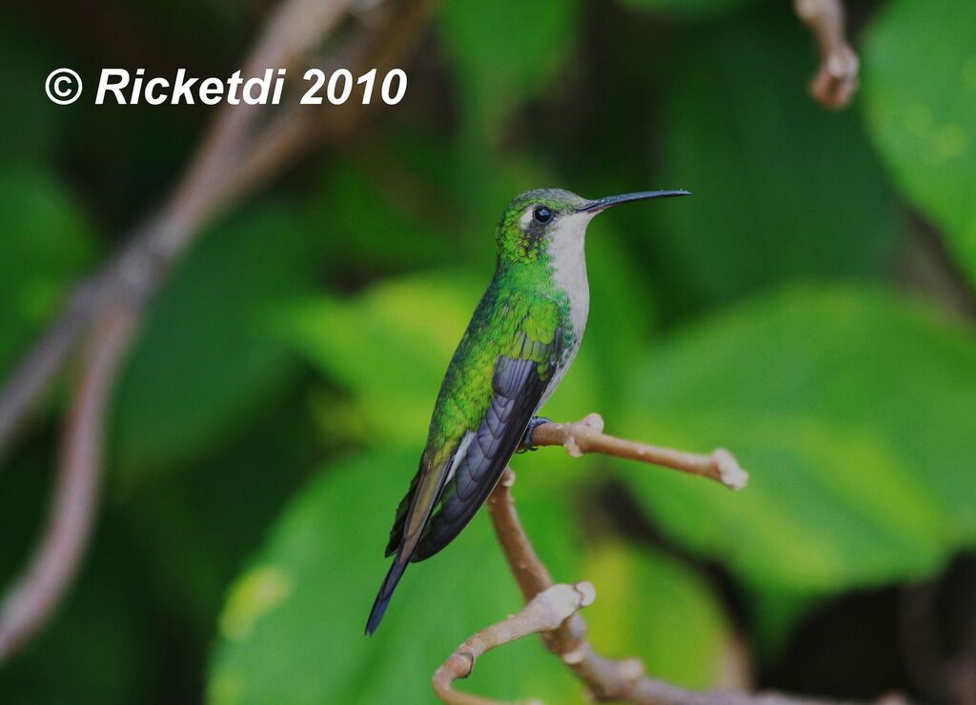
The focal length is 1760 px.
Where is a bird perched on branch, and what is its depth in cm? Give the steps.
Location: (498, 372)
Edge pixels: (374, 630), (577, 197)
Apparent span = √((577 - 374)² + (630 - 197)²) = 478 px
Actual span ≈ 8.5 cm
Depth = focal length · actual span / apparent span = 1760 · 8.5 / 478 = 31.3 cm
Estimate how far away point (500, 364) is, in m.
0.32
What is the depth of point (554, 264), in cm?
31.8
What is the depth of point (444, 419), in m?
0.32
